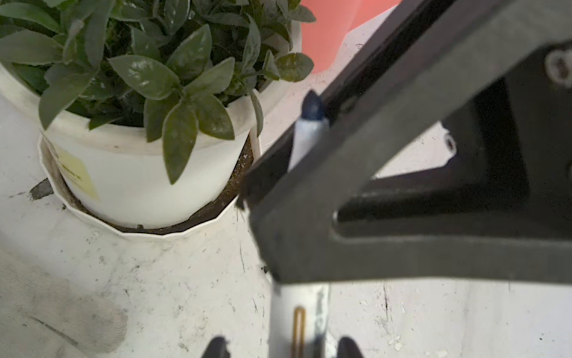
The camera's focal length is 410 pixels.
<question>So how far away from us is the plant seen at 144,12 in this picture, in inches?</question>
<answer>around 6.5 in</answer>
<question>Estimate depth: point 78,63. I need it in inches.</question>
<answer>around 6.0 in</answer>
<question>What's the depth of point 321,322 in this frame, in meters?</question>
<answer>around 0.095 m</answer>
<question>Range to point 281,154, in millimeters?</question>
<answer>around 94 mm</answer>
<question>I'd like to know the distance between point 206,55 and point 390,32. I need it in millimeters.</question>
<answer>around 90 mm</answer>
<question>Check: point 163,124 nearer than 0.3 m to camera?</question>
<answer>yes</answer>
